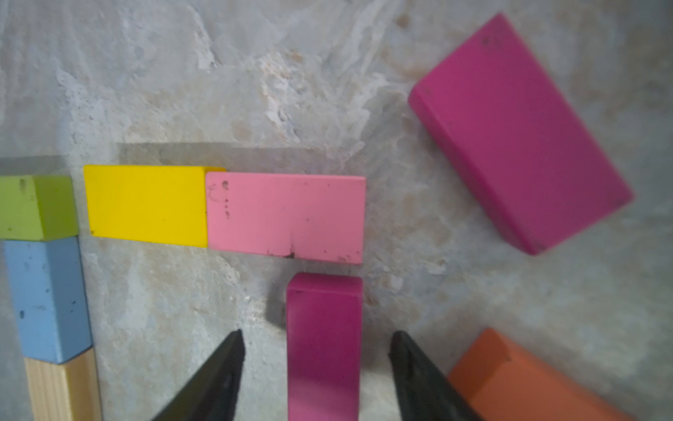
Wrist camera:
Q1. Within 40 millimeters, is the end effector aimed at the yellow block at (145, 202)?
A. Yes
B. No
A1. B.

Q2. Nearer to the end effector: the magenta block at (323, 297) or the orange block at (508, 385)?
A. the magenta block
B. the orange block
A2. A.

Q3. I want to touch the pink block at (534, 167). How should I move, in my own frame?
A. left: 63 millimeters, down: 67 millimeters and forward: 6 millimeters
B. right: 63 millimeters, down: 67 millimeters and forward: 6 millimeters
C. right: 63 millimeters, up: 67 millimeters and forward: 6 millimeters
D. left: 63 millimeters, up: 67 millimeters and forward: 6 millimeters
A3. C.

Q4. The yellow block at (145, 202) — how far ahead of the fingertips along the approach axis?
A4. 28 millimeters

